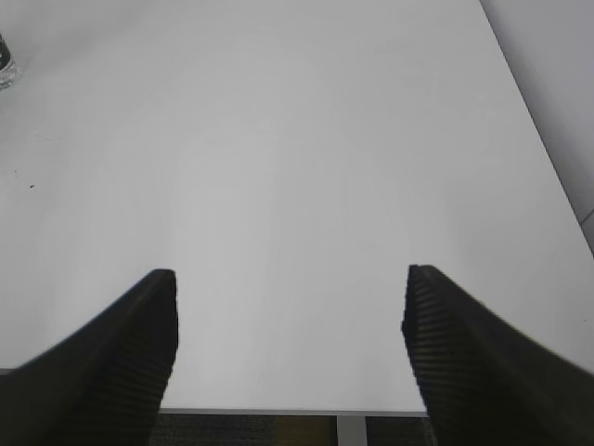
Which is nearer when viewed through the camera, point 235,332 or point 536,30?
point 235,332

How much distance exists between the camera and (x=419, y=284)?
0.356ft

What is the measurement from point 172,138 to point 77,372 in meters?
0.41

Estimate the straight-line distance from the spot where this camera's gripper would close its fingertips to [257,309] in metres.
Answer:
0.24

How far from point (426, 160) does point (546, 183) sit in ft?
0.39

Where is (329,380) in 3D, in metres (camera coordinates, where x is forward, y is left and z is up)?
(0.330, -0.022, -0.126)

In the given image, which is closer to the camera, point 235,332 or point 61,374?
point 61,374

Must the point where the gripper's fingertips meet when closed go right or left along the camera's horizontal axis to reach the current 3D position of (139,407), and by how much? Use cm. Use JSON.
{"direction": "left", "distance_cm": 3.2}

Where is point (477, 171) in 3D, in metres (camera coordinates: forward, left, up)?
(0.459, -0.179, 0.035)

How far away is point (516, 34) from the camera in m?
0.59

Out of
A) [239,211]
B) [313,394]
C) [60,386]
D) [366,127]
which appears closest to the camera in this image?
[60,386]

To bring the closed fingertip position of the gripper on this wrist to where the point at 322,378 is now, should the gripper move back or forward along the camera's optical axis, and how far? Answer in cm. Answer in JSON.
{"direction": "forward", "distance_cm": 21.0}

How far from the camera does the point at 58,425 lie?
6.2 centimetres

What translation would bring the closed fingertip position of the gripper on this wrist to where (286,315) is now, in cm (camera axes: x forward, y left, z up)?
(23.6, 0.9, -6.0)

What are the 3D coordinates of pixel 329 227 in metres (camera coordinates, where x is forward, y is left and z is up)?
(0.408, -0.028, -0.019)

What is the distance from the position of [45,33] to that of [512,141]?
54.8cm

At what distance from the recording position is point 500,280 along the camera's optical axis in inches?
15.26

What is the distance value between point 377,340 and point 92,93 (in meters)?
0.39

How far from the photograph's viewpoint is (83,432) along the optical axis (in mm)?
70

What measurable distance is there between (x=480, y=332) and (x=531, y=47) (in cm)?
58.3

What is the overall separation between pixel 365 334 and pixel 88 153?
1.008 feet

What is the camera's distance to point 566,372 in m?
0.07

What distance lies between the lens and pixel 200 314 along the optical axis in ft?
1.16

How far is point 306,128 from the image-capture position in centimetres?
48.0

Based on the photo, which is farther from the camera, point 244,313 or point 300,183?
point 300,183

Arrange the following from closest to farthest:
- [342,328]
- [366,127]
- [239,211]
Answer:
[342,328] < [239,211] < [366,127]

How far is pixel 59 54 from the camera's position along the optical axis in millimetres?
525
